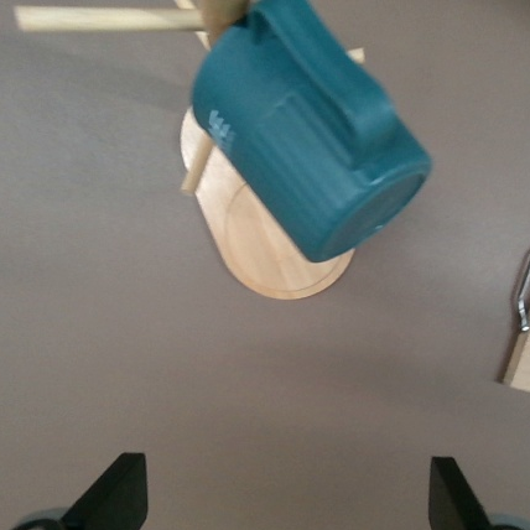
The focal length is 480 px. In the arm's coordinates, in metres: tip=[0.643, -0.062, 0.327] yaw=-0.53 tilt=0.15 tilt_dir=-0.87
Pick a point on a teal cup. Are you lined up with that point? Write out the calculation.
Teal cup: pixel (308, 129)
Spot straight below the gripper: (262, 319)
Offset right in the image ≈ 0.015 m
Offset up in the image ≈ 0.127 m
Image right, in the arm's axes = (cos(yaw), sin(yaw)) = (cos(-0.53), sin(-0.53)) = (0.863, -0.506)
Image up, in the arm's axes = (-sin(yaw), cos(yaw)) = (0.506, 0.863)
Move = offset right × image right + offset up × image up = 0.015 × (0.863, -0.506) + 0.127 × (0.506, 0.863) = (0.077, 0.102) m
New position = tip + move = (0.643, -0.062) + (0.077, 0.102) = (0.720, 0.040) m
Length of the move = √(0.077² + 0.102²) = 0.128 m
Lined up (within 0.02 m)? 0.128 ≥ 0.02, so no
